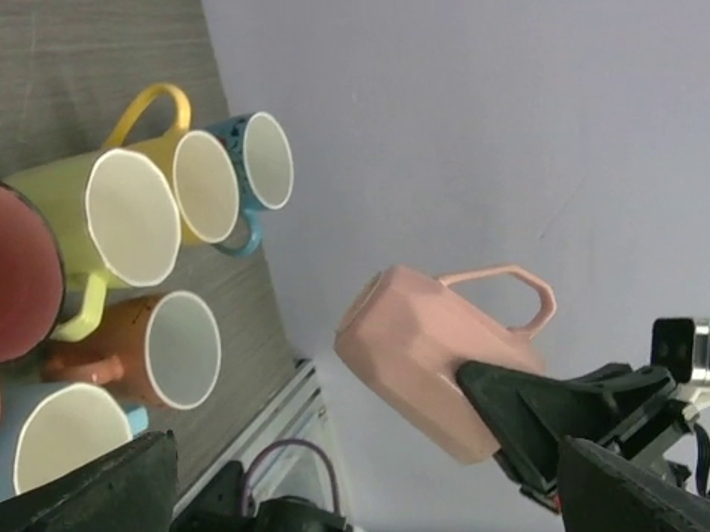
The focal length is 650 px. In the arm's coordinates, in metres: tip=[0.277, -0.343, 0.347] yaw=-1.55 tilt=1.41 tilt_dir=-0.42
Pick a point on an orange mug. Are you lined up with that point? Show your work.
Orange mug: pixel (149, 353)
Where the gripper would land if lowered straight down: left of the image
Error right in the image ≈ 0.212 m
Error up in the image ≈ 0.090 m
Image right, in the arm's axes = (cos(yaw), sin(yaw)) = (cos(-1.55), sin(-1.55)) = (0.021, -1.000)
Image up, in the arm's axes = (-sin(yaw), cos(yaw)) = (1.000, 0.021)
Move = error right * image right + error up * image up = 0.212 * (0.021, -1.000) + 0.090 * (1.000, 0.021) = (0.094, -0.210) m
New position = tip + move = (0.277, -0.343) + (0.094, -0.210) = (0.371, -0.553) m
Length of the move = sqrt(0.094^2 + (-0.210)^2) = 0.230 m
Lined up (within 0.02 m)? 0.230 >= 0.02, so no
